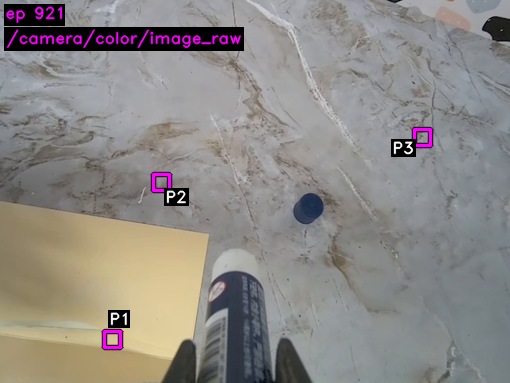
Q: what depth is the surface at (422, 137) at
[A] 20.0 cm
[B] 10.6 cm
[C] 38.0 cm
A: C
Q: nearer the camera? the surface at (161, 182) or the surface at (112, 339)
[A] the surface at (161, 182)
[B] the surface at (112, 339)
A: B
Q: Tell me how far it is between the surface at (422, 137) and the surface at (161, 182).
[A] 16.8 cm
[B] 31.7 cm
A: B
